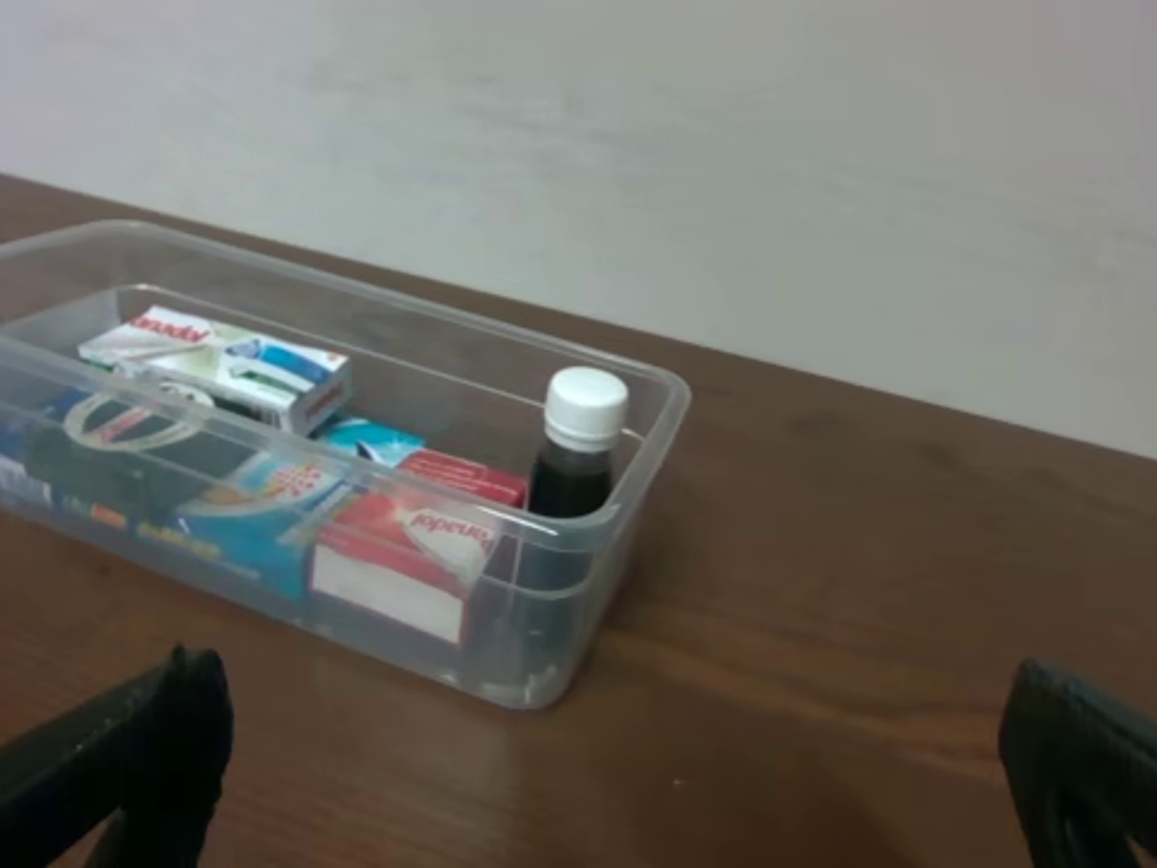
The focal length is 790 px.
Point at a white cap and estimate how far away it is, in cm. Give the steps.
Location: (586, 394)
Edge pixels: (577, 450), (593, 370)
Size in pixels = sqrt((593 - 577)^2 + (450 - 370)^2) = 82 px
Actual size ≈ 3.1 cm
Depth = focal length * actual size / size in pixels = 790 * 3.1 / 82 = 29.9 cm
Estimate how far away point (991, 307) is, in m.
0.546
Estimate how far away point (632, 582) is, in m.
0.371
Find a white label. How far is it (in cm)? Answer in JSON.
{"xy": [13, 481], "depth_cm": 33.5}
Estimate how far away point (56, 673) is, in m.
0.285
